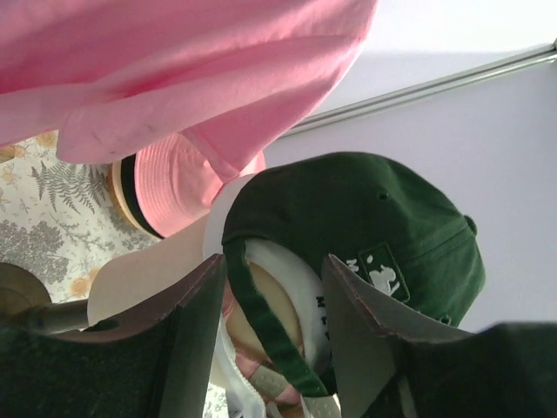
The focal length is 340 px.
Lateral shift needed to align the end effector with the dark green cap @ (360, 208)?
5.0 cm right
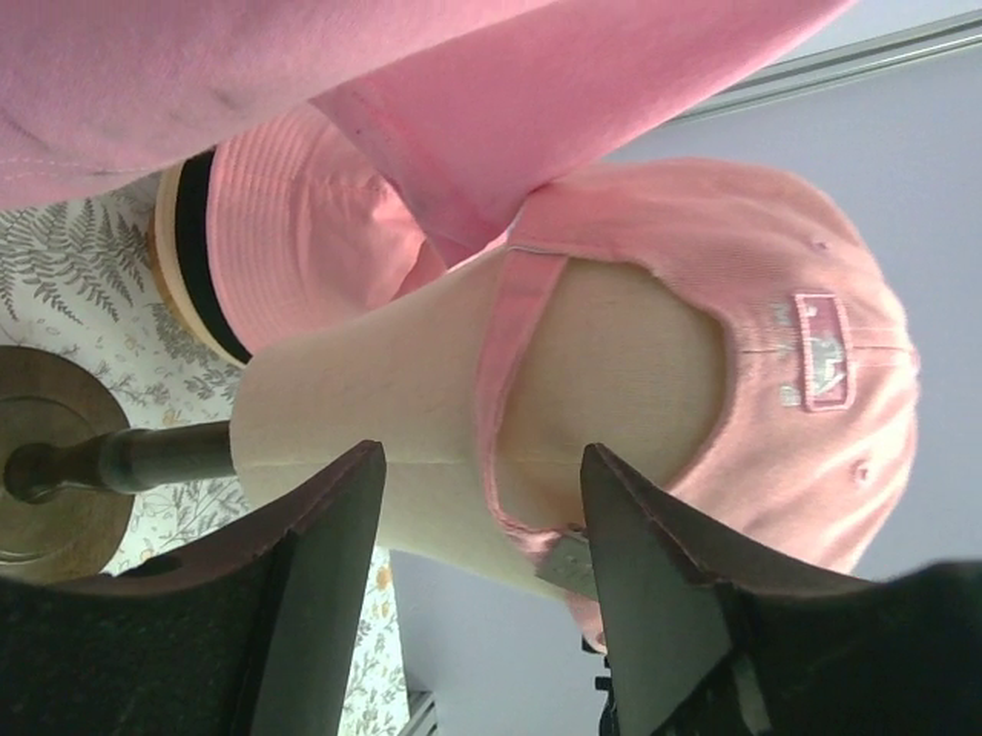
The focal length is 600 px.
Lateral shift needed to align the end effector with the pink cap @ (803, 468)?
8.3 cm right
